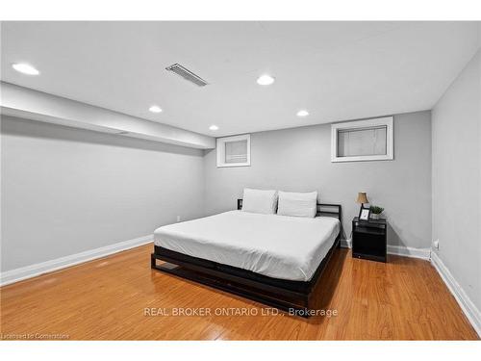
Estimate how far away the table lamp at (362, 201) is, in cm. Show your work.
Endpoints: (360, 191), (363, 208)
True size ≈ 27.4 cm
Size in pixels = sqrt((363 - 360)^2 + (208 - 191)^2) = 17 px
Focal length ≈ 210 px
Depth = focal length * true size / size in pixels = 210 * 27.4 / 17 = 338.5 cm
